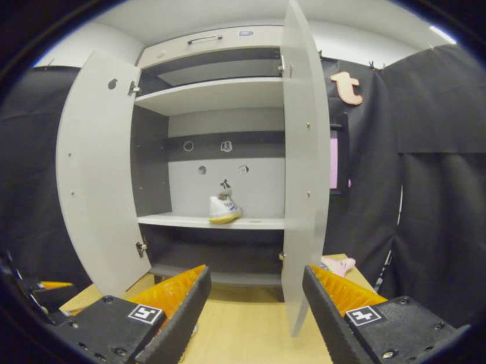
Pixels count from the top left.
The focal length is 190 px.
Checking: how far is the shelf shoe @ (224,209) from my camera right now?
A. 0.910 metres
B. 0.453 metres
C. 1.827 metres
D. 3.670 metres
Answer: B. 0.453 metres
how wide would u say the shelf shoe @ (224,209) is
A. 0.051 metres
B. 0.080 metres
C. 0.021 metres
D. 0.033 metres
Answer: B. 0.080 metres
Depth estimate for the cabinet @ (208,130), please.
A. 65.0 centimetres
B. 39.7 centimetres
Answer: A. 65.0 centimetres
